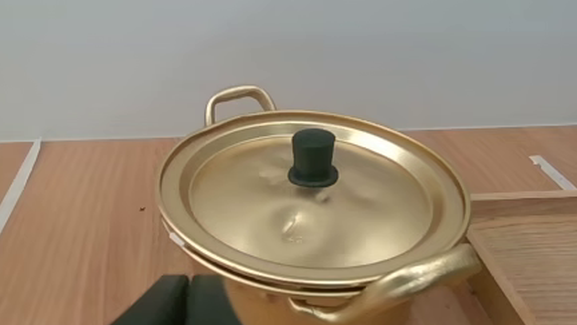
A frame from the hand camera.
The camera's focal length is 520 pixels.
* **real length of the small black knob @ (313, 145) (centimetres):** 3
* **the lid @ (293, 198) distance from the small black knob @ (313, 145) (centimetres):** 3
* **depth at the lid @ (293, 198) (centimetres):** 27
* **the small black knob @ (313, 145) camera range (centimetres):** 27
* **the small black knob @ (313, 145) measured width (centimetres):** 2
